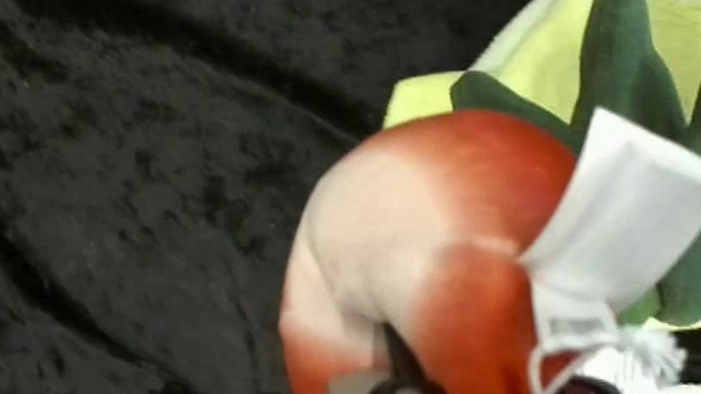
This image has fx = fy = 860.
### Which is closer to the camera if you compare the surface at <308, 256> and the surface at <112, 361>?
surface at <308, 256>

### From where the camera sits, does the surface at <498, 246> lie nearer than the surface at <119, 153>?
Yep.

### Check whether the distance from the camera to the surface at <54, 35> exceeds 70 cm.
Nope.

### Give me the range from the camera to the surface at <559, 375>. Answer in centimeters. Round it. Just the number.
14

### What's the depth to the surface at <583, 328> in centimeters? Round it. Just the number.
14

